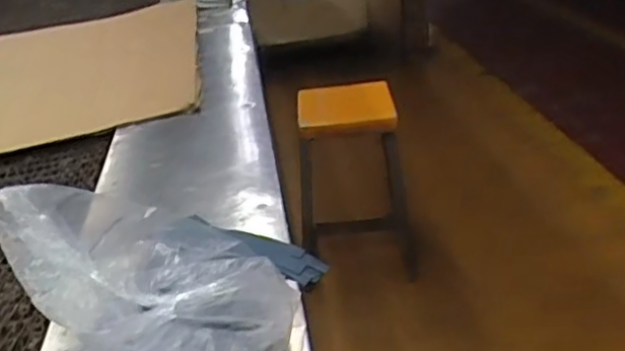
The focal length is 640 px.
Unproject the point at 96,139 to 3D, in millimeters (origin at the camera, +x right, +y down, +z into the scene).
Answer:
(-376, -63, 1109)

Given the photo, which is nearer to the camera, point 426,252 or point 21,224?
point 21,224

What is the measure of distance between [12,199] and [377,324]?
4.696 feet

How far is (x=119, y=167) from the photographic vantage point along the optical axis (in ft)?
3.097

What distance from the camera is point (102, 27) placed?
1.486 m

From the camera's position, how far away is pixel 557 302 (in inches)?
75.05

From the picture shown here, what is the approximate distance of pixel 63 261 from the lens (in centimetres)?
46.0

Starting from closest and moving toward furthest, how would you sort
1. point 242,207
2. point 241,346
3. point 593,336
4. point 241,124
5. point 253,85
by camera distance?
point 241,346 → point 242,207 → point 241,124 → point 253,85 → point 593,336

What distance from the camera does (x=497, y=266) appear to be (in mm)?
2004

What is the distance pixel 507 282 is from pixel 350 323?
552 millimetres

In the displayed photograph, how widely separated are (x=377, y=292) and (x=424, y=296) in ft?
0.505

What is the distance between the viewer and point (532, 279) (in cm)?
196.2

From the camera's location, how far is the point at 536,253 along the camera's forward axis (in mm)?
2018

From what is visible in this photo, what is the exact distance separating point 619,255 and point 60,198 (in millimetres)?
1841

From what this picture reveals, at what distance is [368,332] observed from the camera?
69.60 inches

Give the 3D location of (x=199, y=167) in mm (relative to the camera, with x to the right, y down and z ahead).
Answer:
(-163, -11, 915)

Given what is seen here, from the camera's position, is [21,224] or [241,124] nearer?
[21,224]

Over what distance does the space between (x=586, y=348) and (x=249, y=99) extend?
1.224m

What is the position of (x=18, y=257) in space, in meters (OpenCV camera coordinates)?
(-0.238, 0.066, 0.515)

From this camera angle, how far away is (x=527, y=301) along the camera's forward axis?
76.10 inches

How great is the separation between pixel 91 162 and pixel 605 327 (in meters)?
1.485

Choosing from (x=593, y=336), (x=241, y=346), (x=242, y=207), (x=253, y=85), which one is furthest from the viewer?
(x=593, y=336)

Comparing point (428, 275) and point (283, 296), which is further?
point (428, 275)
